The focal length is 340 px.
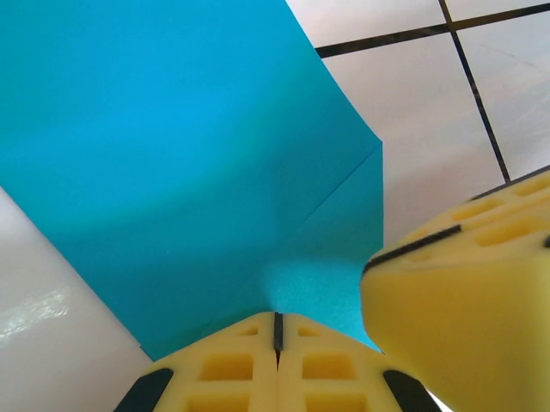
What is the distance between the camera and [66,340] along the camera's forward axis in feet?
0.26

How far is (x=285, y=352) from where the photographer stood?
0.07 m

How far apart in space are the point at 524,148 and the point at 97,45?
173 millimetres

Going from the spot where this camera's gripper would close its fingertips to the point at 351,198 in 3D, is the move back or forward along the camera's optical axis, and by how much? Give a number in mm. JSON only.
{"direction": "forward", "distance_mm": 20}

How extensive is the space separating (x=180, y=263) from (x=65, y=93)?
51 mm

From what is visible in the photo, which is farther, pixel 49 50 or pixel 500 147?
pixel 500 147

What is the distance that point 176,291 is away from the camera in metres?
0.09

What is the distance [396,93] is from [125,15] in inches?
3.68

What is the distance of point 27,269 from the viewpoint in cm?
7.6

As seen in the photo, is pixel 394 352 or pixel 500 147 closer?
pixel 394 352

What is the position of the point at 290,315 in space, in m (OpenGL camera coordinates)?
(0.004, -0.028, -0.089)

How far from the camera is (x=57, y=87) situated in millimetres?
83

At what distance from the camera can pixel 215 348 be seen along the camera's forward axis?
0.07 m

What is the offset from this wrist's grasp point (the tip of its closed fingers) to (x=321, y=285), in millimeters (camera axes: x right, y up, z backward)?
(14, 10, -12)

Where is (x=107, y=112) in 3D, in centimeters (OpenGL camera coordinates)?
(-4.3, 2.5, -8.7)

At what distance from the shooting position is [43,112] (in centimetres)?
8.1

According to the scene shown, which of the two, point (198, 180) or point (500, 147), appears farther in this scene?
point (500, 147)

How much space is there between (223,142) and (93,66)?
3.8cm

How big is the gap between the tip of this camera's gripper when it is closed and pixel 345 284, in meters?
0.03

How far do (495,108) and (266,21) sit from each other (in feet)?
0.36

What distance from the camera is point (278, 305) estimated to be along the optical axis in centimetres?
9.9

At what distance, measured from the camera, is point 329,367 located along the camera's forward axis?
73 mm

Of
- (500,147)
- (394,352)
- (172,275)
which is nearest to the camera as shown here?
(394,352)

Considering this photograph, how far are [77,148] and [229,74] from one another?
1.85 inches

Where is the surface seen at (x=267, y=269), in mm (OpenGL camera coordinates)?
(-2, -18, -99)

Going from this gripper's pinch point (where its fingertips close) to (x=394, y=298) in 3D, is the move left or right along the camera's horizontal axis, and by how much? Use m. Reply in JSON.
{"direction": "right", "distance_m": 0.022}

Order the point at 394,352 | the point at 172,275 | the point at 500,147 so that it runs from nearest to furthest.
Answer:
the point at 394,352 → the point at 172,275 → the point at 500,147
